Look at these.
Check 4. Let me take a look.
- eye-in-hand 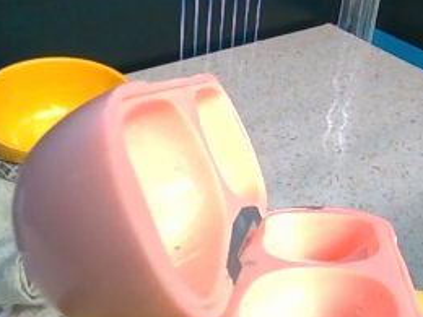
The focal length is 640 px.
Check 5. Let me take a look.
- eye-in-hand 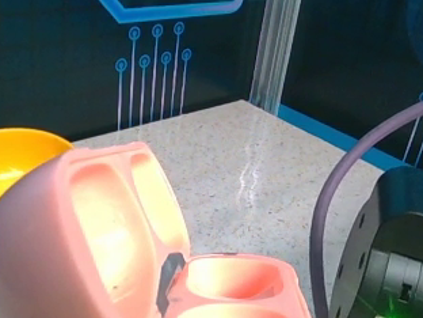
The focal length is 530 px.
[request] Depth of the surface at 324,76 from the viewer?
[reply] 80.9 centimeters
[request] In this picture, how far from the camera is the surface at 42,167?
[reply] 6.2 centimeters
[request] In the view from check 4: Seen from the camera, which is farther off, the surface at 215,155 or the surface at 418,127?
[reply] the surface at 418,127
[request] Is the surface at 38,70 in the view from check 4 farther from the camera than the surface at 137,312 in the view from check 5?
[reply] yes
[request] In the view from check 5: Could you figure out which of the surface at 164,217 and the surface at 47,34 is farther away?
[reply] the surface at 47,34
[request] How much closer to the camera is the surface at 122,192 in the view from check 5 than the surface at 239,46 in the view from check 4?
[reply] 67.1 centimeters
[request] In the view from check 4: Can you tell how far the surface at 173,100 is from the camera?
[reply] 7.2 centimeters
